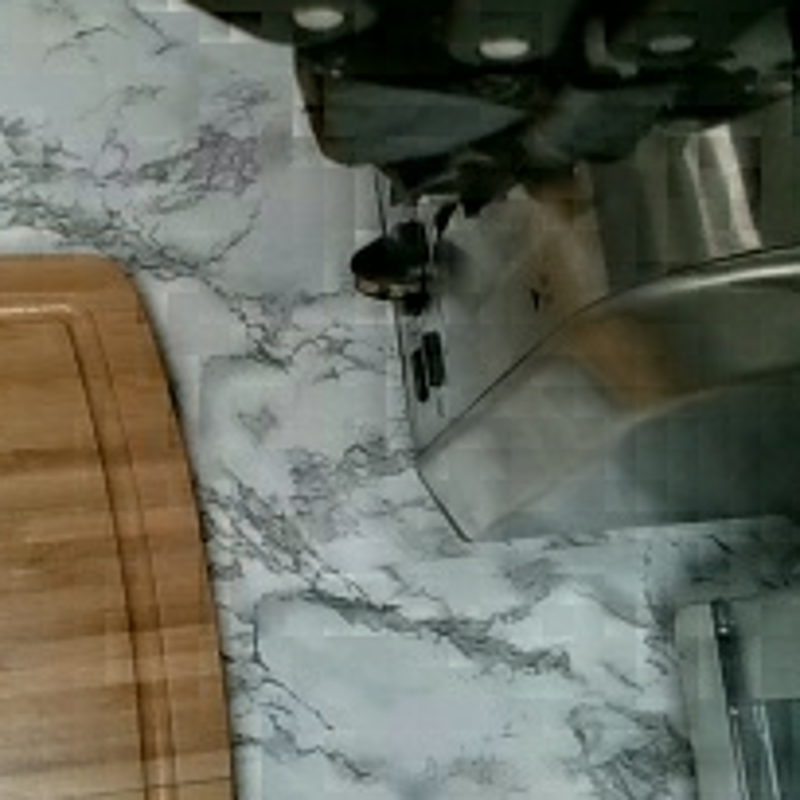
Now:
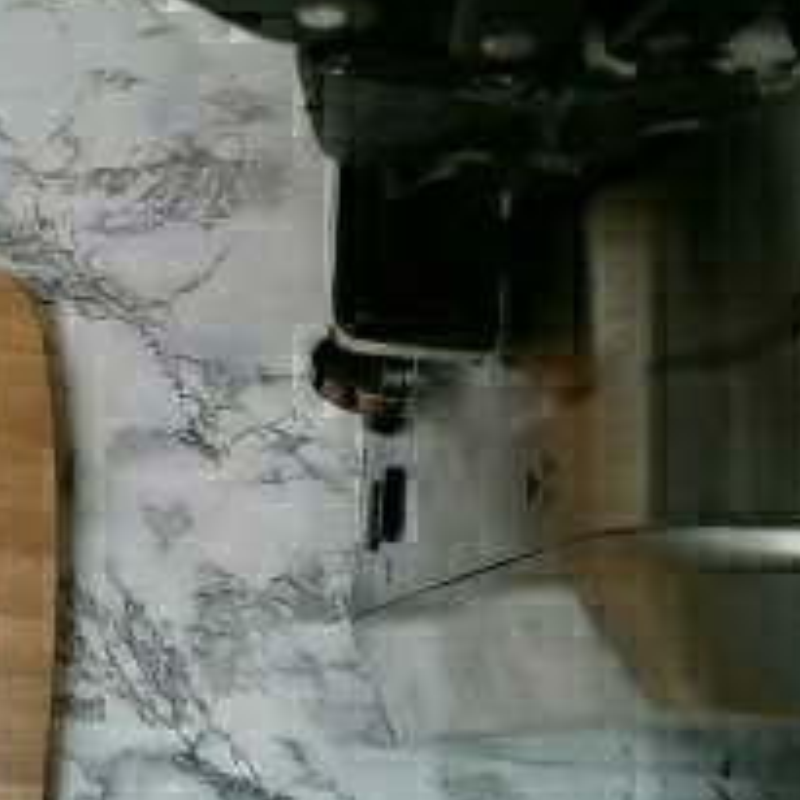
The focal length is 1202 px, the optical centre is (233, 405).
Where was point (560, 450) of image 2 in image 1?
[550, 266]
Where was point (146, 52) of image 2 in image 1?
[162, 66]
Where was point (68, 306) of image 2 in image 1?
[145, 274]
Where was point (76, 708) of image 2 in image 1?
[220, 572]
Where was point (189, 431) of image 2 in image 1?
[258, 351]
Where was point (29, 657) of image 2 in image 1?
[181, 534]
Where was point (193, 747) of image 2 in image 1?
[313, 583]
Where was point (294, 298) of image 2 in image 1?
[318, 234]
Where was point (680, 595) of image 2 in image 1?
[644, 331]
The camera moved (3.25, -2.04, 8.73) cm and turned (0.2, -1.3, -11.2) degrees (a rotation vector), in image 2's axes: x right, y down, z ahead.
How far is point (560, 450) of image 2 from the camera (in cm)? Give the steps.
Match in image 1: (550, 266)
Lens distortion: small
With the camera's turn undone = (550, 266) rotated by (-0.2, 1.3, 11.2) degrees = (600, 337)
Disparity in y = 337 - 450 = -113 px
Pixels from centre = 337 - 405 = -68 px
Depth = (focal length * move down - pixels from centre * move ahead) / disparity = (1202 * (-2.04) - (-68) * 8.73) / (-113) = (-2452.08 - (-593.64)) / (-113) = -1858.44 / (-113) = 16.4 cm
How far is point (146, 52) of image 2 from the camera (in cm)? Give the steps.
Match in image 1: (162, 66)
Lens distortion: small
With the camera's turn undone = (162, 66) rotated by (-0.2, 1.3, 11.2) degrees = (256, 66)
Disparity in x = 256 - 146 = 110 px
Pixels from centre = 256 - 233 = 23 px
Depth = (focal length * move right - pixels from centre * move ahead) / disparity = (1202 * 3.25 - 23 * 8.73) / 110 = (3906.5 - 200.79) / 110 = 3705.71 / 110 = 33.7 cm
